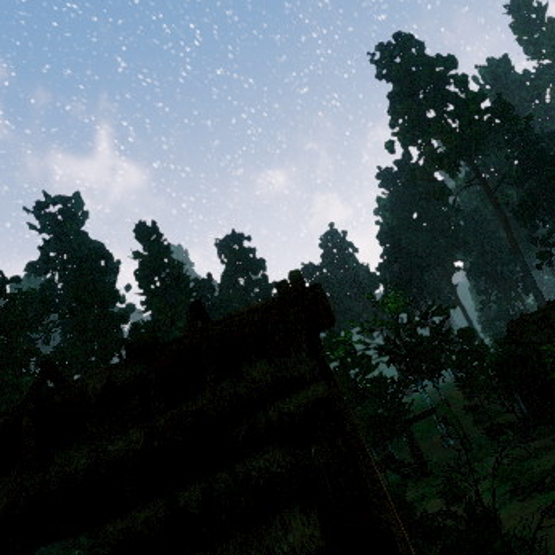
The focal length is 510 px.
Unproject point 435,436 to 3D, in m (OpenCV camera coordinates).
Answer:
(15.90, 15.31, 52.55)

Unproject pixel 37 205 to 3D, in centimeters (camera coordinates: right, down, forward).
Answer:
(-3277, -1081, 7598)

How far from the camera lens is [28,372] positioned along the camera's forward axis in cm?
6339

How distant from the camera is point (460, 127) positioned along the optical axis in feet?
228

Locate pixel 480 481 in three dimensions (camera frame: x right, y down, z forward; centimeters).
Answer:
(1004, 974, 2600)

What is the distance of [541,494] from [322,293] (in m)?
17.1

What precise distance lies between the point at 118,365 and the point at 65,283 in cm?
6316

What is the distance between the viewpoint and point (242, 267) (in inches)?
3008

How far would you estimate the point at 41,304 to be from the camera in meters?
66.6

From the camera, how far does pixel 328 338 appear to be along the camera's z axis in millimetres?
57048

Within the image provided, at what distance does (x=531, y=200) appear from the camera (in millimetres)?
68728

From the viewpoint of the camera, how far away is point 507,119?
6608 cm

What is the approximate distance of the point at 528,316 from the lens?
34626mm

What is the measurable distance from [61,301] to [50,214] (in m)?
15.6

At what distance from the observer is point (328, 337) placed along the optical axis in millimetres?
57019
